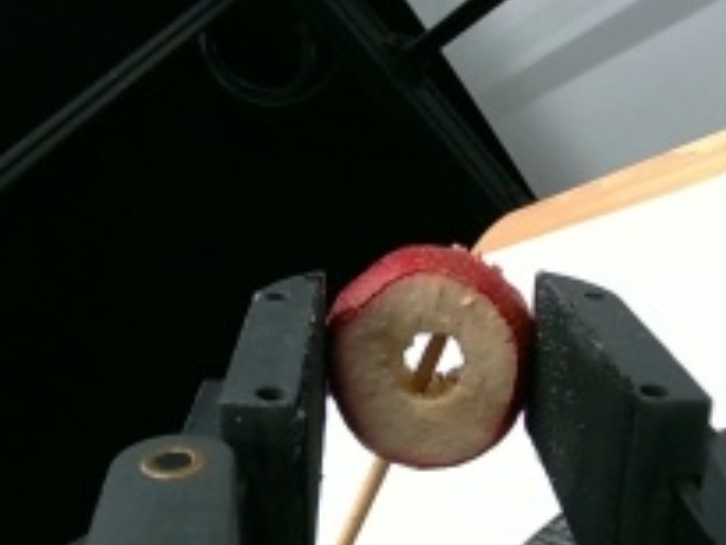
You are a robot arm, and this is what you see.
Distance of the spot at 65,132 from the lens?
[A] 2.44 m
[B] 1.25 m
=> B
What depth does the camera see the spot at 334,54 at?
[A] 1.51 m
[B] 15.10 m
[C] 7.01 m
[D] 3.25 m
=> A
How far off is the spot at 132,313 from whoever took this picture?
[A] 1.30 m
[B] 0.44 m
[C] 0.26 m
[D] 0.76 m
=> A
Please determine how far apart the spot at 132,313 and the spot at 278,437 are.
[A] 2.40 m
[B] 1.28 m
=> B
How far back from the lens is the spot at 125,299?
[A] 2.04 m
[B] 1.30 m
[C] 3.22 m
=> B
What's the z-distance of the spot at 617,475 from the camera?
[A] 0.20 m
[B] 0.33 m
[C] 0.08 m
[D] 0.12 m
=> C
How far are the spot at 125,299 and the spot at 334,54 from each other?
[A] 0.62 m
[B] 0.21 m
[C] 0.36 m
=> A
